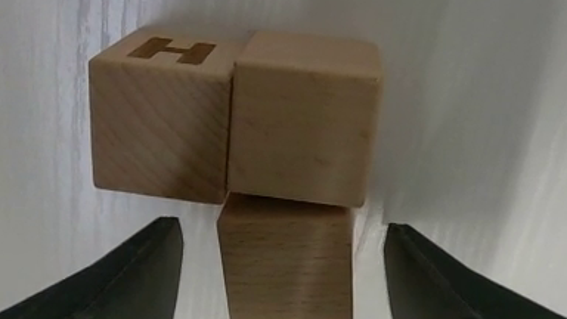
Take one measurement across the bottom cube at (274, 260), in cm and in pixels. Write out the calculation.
Physical size ≈ 2.9 cm
Edge pixels: (222, 260), (350, 260)
Size in pixels = 350 − 222 = 128 px
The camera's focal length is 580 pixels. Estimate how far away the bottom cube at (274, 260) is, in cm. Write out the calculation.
Distance = focal length × physical size ÷ size in pixels = 580 × 2.9 ÷ 128 = 13.1 cm
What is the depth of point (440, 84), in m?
0.140
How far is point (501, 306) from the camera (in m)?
0.091
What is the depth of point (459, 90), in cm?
14.0
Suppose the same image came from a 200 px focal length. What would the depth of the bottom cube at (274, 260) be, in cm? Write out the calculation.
Distance = focal length × physical size ÷ size in pixels = 200 × 2.9 ÷ 128 = 4.5 cm
